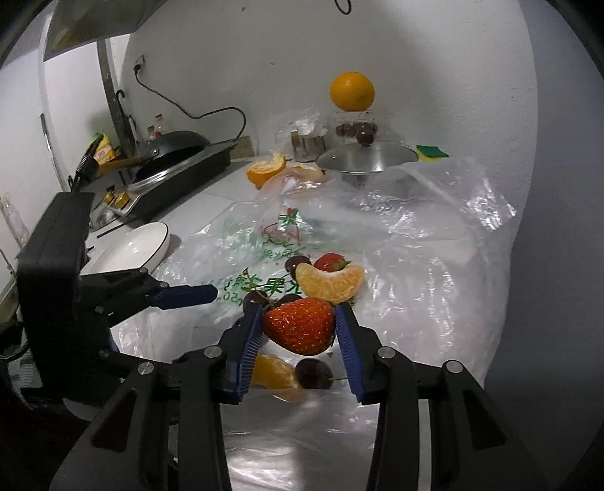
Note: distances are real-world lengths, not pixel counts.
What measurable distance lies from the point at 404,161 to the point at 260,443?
1.275 ft

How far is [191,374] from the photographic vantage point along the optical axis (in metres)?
0.063

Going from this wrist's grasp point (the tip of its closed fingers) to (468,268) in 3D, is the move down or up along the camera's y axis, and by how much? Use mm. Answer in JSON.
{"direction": "up", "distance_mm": 23}

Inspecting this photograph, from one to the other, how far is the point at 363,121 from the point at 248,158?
0.447 metres

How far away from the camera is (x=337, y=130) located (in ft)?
1.543

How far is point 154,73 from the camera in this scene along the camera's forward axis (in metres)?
0.680

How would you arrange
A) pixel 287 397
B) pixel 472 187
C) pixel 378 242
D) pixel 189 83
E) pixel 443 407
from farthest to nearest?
1. pixel 189 83
2. pixel 378 242
3. pixel 287 397
4. pixel 472 187
5. pixel 443 407

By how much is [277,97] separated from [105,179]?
1214 mm

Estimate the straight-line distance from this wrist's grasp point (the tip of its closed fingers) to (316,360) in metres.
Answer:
0.050

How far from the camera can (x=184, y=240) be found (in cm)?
37.4

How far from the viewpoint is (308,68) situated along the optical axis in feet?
1.637

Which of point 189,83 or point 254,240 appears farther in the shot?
point 189,83

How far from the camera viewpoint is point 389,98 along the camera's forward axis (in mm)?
464

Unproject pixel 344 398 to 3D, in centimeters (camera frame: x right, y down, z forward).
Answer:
(3.3, 10.8, 13.9)

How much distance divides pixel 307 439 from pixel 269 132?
2.495ft

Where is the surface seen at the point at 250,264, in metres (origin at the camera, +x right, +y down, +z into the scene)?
(-0.058, 0.022, 0.277)

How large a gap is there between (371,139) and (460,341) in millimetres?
306

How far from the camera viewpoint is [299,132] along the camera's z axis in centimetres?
50.1

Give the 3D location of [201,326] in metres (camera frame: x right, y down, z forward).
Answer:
(-0.100, 0.083, 0.217)

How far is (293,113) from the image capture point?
23.95 inches

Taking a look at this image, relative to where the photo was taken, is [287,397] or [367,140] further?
[367,140]

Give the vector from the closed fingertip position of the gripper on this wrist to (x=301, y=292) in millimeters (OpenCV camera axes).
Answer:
(1, 10, 105)

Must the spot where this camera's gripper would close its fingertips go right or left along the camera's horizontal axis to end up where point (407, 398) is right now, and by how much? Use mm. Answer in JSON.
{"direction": "right", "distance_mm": 31}

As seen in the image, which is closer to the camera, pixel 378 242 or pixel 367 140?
pixel 378 242

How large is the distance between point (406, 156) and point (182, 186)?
52.5 cm

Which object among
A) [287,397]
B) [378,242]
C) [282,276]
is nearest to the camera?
[287,397]

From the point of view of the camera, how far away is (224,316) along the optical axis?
0.224 m
